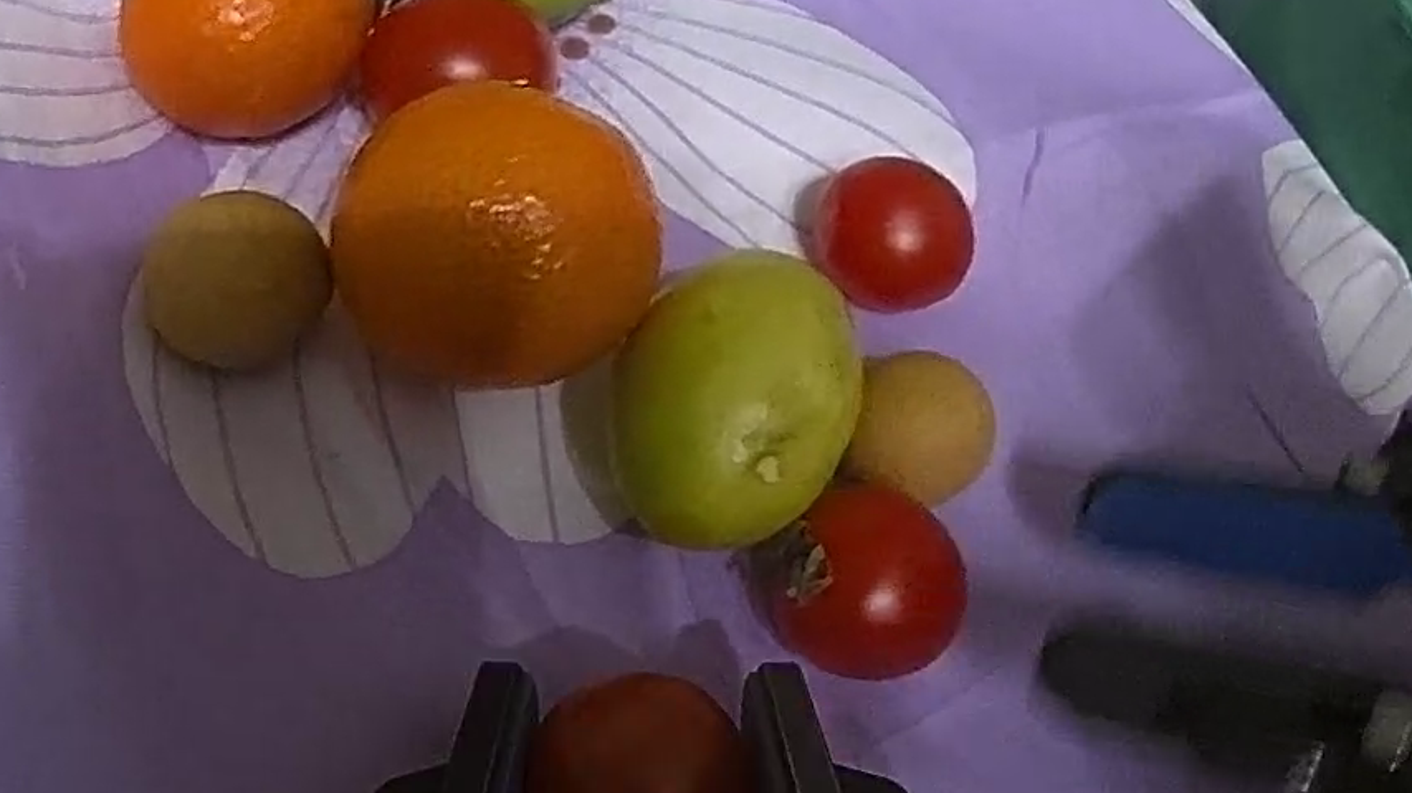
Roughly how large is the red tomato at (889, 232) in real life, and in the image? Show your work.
Physical size ~ 2.8 cm
Opposite edges: (889, 157), (889, 311)
Size in the image = 311 - 157 = 154 px
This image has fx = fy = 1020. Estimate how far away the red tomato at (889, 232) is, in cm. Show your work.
Distance from the camera = focal length * physical size / size in the image = 1020 * 2.8 / 154 = 18.5 cm
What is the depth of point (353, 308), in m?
0.13
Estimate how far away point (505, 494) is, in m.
0.15
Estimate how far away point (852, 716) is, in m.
0.14
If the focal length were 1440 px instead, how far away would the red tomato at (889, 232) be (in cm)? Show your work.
Distance from the camera = focal length * physical size / size in the image = 1440 * 2.8 / 154 = 26.2 cm
